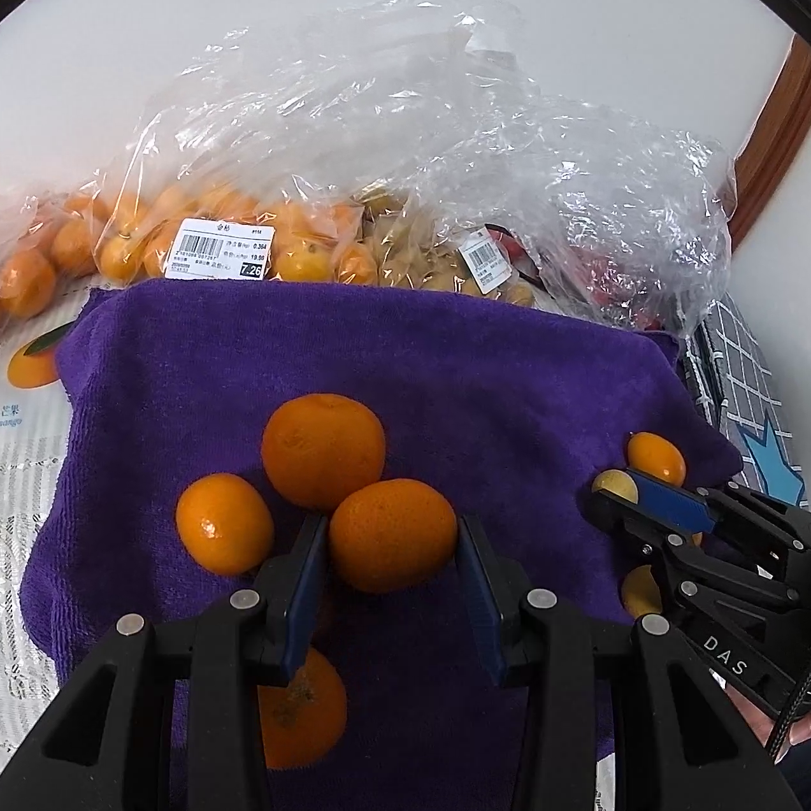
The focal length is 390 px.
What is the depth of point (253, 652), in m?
0.064
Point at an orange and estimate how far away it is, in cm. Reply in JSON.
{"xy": [223, 518], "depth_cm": 10.6}
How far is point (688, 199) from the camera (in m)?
0.186
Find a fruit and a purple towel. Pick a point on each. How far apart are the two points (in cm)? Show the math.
Fruit: at (392, 533), depth ≈ 10.2 cm
Purple towel: at (499, 404), depth ≈ 19.9 cm
Offset across the image ≈ 6.8 cm
Depth offset = 19.9 - 10.2 = 9.7 cm
Straight-line distance = sqrt(offset across the image^2 + depth offset^2) = sqrt(6.8^2 + 9.7^2) = 11.8 cm
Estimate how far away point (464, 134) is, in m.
0.208
